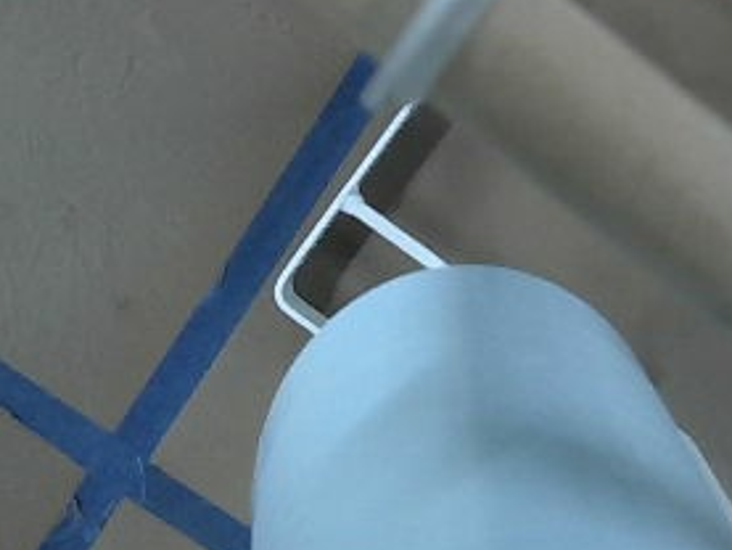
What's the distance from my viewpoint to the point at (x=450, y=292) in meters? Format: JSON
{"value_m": 0.183}
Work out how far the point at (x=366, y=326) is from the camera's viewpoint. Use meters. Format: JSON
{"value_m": 0.183}
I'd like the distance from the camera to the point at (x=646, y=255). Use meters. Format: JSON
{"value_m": 0.166}
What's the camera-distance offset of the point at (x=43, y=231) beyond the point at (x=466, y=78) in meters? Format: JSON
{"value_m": 0.103}
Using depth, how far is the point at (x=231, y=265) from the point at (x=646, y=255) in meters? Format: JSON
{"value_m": 0.131}
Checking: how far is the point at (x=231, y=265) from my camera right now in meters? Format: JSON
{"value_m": 0.278}
